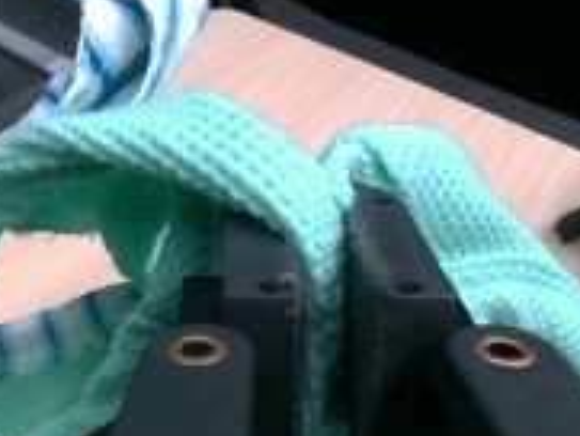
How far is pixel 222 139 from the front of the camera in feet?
0.317

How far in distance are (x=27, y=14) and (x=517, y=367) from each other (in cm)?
215.8

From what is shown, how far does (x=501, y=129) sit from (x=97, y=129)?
0.599 metres

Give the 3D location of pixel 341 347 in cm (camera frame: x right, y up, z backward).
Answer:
(0.7, -1.8, -9.6)

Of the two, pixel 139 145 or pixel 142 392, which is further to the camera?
pixel 139 145

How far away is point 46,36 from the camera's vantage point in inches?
75.15

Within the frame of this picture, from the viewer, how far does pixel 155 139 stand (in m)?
0.096

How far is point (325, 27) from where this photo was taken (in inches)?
69.83

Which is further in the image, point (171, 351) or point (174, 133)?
point (174, 133)

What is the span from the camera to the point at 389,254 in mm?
86

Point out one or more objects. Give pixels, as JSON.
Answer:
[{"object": "striped cloth", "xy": [120, 11]}]

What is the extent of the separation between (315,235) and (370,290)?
0.016 metres

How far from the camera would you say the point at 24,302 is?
0.445 metres

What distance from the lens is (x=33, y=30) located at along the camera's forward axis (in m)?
1.929

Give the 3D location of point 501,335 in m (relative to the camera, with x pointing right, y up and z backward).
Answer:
(0.022, -0.012, -0.075)

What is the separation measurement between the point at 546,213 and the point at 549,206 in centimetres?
1.0

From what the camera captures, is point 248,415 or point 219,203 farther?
point 219,203

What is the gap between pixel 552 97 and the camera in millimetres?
1217
